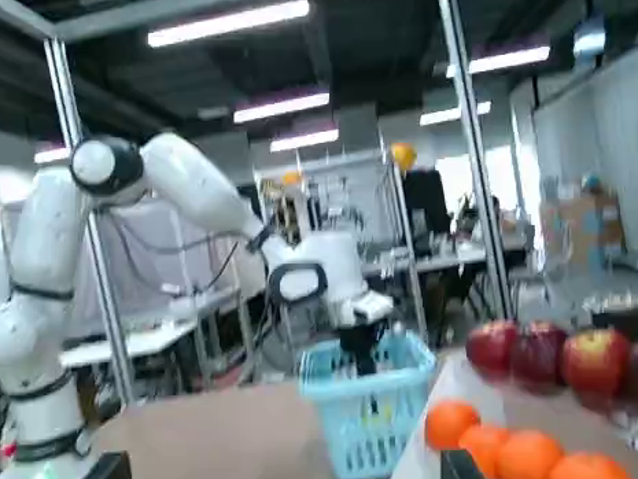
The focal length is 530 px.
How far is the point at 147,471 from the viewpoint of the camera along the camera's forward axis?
3.579 feet

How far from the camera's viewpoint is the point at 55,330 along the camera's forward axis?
2.907ft

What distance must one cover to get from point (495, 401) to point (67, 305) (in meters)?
0.72

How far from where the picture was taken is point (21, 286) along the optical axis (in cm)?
87.2

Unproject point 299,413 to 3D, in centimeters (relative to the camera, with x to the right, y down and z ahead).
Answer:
(-4.8, 43.1, 129.1)

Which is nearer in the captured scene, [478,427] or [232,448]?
[478,427]

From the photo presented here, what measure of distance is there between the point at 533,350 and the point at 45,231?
762mm

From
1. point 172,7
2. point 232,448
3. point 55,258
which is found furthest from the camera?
point 172,7

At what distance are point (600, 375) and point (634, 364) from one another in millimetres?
33

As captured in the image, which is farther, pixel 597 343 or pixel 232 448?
pixel 232 448

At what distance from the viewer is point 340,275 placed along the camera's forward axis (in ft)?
3.23

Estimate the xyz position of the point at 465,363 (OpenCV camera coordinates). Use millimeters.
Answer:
(207, 175, 741)

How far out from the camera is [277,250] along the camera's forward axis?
0.99 m

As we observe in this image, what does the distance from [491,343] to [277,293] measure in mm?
418

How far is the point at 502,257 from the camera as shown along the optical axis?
1.49m

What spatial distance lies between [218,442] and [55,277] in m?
0.55

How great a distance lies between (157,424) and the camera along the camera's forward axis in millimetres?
1413

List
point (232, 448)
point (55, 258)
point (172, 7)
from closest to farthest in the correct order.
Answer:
point (55, 258) < point (232, 448) < point (172, 7)

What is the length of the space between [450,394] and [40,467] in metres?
0.67

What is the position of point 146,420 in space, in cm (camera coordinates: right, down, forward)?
(-48.5, 50.8, 146.1)

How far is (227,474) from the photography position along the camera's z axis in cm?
101.0

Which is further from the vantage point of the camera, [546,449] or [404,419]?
[404,419]

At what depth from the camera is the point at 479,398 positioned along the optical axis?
71.4cm
